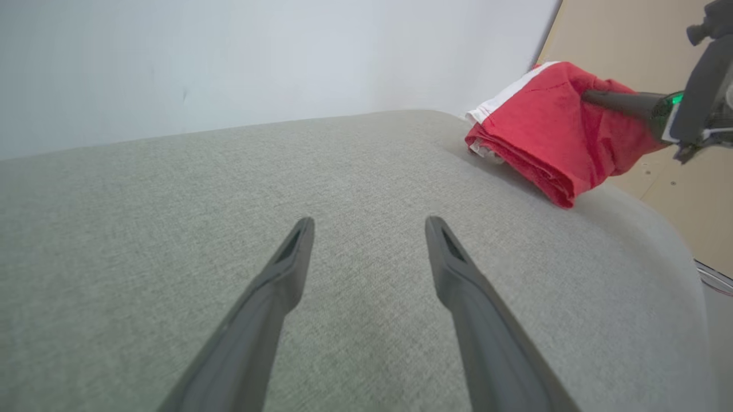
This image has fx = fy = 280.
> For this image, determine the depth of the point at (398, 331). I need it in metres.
The camera is 0.123 m from the point at (398, 331).
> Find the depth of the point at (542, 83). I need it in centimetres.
About 30.5 cm.
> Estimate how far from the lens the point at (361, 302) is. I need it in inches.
Roughly 5.2 in.
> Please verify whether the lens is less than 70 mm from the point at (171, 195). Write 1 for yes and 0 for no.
0
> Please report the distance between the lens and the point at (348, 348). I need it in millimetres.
Roughly 113 mm.
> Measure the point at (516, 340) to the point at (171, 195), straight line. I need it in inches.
About 7.6 in, straight-line.
